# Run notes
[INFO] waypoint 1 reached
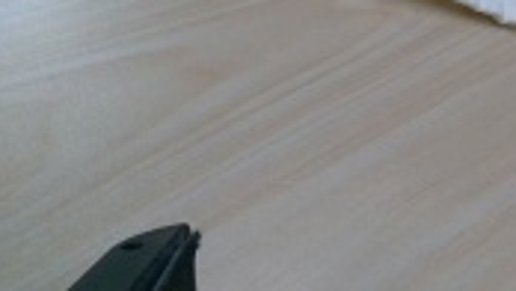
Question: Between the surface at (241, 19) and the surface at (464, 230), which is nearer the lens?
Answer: The surface at (464, 230).

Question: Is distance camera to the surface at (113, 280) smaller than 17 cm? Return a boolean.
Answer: True

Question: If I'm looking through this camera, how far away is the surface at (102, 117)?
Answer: 20.8 cm.

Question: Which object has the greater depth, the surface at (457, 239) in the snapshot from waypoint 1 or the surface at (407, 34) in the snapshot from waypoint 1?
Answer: The surface at (407, 34) in the snapshot from waypoint 1.

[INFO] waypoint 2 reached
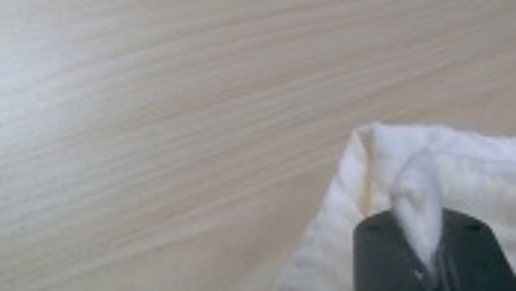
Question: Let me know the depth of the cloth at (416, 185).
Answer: 11.1 cm.

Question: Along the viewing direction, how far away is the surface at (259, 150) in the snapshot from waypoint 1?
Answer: 20.7 cm.

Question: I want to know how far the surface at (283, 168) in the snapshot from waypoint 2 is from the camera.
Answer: 27.0 cm.

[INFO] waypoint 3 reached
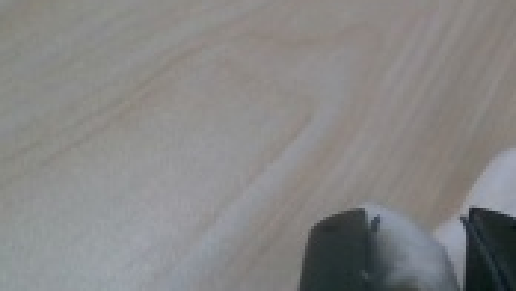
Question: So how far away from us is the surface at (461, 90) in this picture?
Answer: 15.3 cm.

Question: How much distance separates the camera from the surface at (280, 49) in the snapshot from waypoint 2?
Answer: 34.3 cm.

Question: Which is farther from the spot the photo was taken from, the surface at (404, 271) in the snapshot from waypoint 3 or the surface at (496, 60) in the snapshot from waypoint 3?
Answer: The surface at (496, 60) in the snapshot from waypoint 3.

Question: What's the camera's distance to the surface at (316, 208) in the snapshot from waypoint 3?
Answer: 12.7 cm.

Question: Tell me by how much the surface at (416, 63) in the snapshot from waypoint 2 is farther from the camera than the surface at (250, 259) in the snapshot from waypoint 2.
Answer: 12.6 cm.

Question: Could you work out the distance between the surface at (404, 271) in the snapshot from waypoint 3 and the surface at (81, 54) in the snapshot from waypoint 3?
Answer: 8.0 cm.

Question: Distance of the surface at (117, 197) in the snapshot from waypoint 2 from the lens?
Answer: 24.4 cm.

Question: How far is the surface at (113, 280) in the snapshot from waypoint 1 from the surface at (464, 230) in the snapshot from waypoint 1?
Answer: 14.0 cm.

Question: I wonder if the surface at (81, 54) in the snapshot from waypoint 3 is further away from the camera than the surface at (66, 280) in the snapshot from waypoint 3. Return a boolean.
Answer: True

